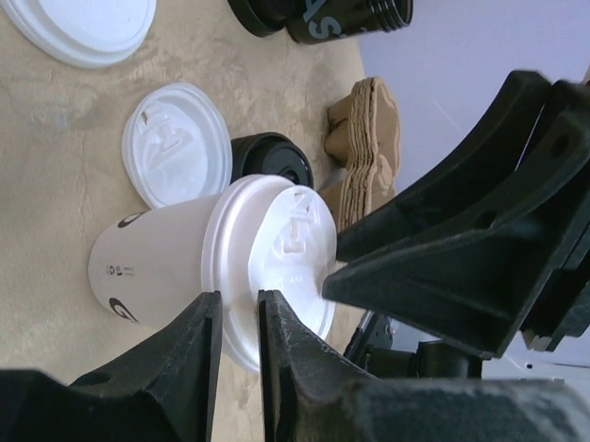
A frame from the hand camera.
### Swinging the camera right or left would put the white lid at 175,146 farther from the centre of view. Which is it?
Right.

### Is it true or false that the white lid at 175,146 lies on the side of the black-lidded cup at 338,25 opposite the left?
False.

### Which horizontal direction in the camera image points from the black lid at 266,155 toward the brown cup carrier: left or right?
Right.

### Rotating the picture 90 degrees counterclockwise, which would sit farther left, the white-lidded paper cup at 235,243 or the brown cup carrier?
The brown cup carrier.

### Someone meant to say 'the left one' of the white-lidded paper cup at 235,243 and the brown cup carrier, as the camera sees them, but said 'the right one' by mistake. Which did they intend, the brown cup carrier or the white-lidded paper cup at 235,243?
The white-lidded paper cup.

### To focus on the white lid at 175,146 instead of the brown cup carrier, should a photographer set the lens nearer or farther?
Nearer.

